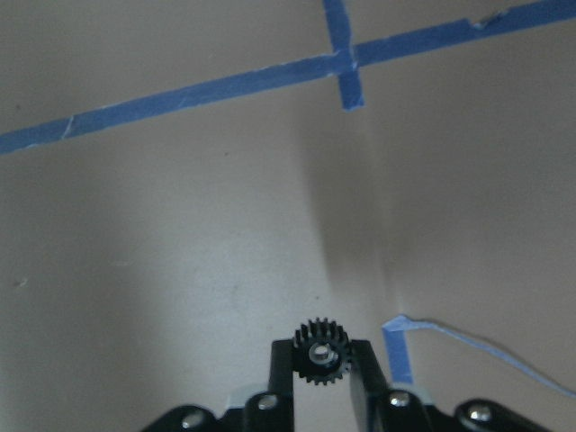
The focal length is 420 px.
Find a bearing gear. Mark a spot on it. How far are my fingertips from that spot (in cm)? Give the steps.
Where the fingertips would meet: pixel (320, 366), depth ≈ 16.0 cm
Bearing gear: pixel (322, 355), depth ≈ 15.3 cm
Ahead = object depth - fingertip depth = 15.3 - 16.0 = -0.7 cm
Right of the fingertips ≈ 0.0 cm
Down from the fingertips ≈ -0.6 cm
Straight-line distance = √(ahead² + right² + down²) = √((-0.7)² + 0.0² + (-0.6)²) = 0.9 cm
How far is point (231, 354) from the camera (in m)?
0.215
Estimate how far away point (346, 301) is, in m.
0.203
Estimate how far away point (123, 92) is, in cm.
20.1
